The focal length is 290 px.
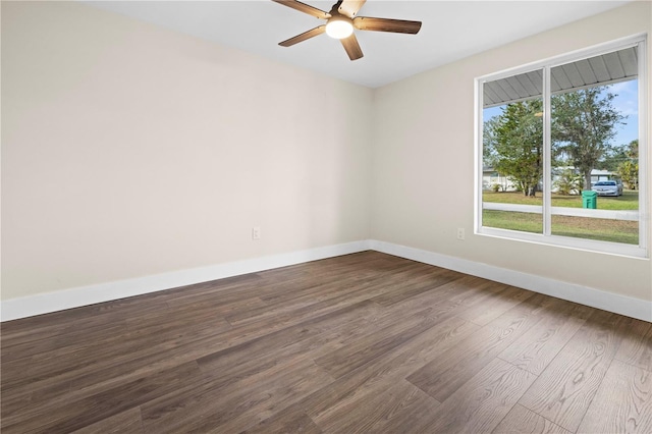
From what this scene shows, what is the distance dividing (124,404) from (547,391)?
2.04m

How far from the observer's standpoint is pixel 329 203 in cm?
407

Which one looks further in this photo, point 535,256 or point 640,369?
point 535,256

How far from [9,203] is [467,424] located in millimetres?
3218

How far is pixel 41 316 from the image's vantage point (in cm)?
226

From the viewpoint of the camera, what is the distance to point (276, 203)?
11.6 ft

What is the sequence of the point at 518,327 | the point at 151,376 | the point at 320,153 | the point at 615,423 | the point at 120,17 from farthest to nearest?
the point at 320,153 > the point at 120,17 > the point at 518,327 > the point at 151,376 > the point at 615,423

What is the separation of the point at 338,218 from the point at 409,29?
2.52 metres

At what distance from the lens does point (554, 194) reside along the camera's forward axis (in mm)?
2822

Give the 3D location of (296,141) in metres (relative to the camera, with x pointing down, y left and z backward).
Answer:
(-0.95, 0.36, -3.68)

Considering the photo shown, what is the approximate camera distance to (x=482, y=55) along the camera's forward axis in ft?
10.3

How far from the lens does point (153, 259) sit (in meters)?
2.76

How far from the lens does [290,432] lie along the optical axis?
1.21 metres

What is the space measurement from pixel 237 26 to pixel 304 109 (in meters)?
1.22

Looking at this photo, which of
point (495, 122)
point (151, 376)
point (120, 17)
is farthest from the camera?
point (495, 122)

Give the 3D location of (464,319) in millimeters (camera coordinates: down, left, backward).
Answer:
(774, -1043, -2223)

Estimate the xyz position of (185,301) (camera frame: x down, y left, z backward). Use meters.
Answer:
(0.73, 1.22, -2.57)

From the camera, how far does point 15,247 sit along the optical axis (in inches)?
86.2

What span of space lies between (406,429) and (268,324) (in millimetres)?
1197

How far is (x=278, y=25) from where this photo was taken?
2.64 meters

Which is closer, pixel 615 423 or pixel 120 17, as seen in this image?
pixel 615 423

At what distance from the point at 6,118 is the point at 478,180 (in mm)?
4238
